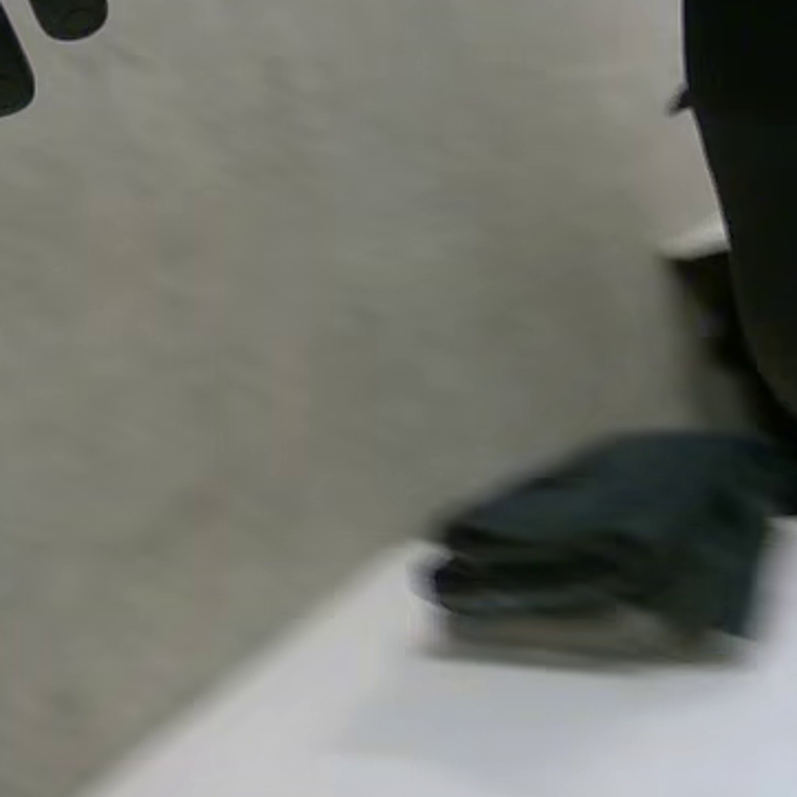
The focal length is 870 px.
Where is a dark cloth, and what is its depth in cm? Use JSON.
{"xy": [650, 522], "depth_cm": 55.6}
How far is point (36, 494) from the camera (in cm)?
70.8
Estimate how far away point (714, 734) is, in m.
0.503
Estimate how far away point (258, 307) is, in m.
0.924
